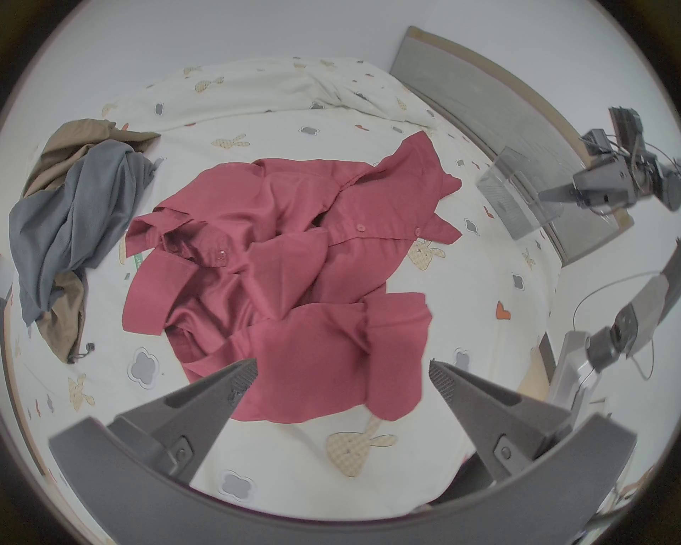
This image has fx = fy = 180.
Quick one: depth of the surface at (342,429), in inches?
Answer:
Approximately 6.5 in
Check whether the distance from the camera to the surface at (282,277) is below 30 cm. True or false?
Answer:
True
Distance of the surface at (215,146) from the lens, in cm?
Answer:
Approximately 27.5 cm
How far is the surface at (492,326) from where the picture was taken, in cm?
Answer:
Approximately 26.1 cm
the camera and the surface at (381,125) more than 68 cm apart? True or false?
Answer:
False
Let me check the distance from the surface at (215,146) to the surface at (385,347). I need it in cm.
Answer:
Approximately 44.4 cm
